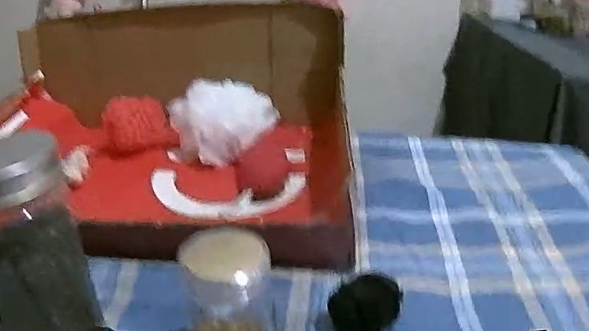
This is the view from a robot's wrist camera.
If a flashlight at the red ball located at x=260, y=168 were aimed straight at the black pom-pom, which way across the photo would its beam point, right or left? right
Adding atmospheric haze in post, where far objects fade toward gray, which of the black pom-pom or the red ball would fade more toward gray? the red ball
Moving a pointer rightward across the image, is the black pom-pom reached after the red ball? yes
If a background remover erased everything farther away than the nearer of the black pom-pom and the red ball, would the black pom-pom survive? yes
